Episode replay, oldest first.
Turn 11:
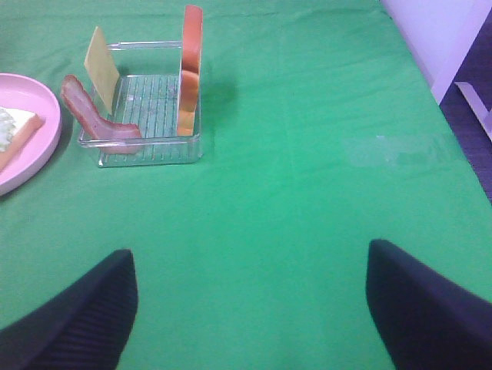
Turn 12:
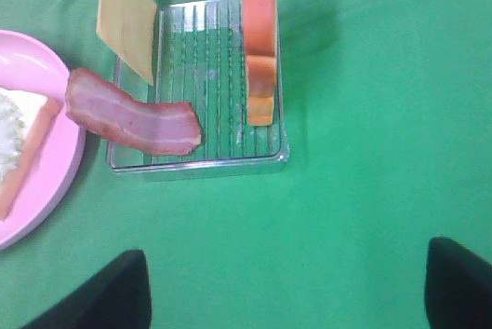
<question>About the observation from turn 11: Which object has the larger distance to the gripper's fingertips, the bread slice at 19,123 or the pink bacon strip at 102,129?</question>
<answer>the bread slice</answer>
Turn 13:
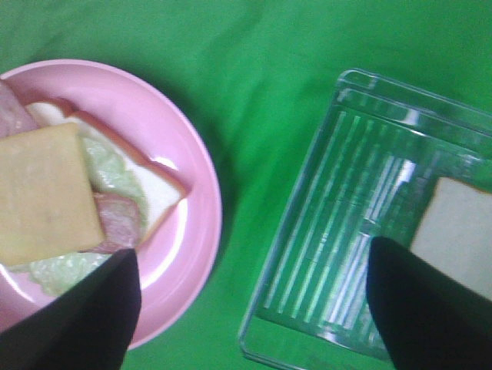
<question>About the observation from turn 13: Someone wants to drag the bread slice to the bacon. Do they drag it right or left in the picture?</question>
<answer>left</answer>
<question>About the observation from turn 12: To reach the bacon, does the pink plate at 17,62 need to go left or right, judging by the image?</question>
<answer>right</answer>
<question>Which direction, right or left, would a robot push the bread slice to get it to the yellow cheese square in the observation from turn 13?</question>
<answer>left</answer>
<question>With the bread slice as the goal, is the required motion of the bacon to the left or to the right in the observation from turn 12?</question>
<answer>left</answer>
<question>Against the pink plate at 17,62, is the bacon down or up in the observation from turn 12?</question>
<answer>down</answer>
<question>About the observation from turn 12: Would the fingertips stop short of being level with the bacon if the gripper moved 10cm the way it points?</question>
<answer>yes</answer>
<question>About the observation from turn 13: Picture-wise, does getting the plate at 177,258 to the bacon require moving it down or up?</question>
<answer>up</answer>
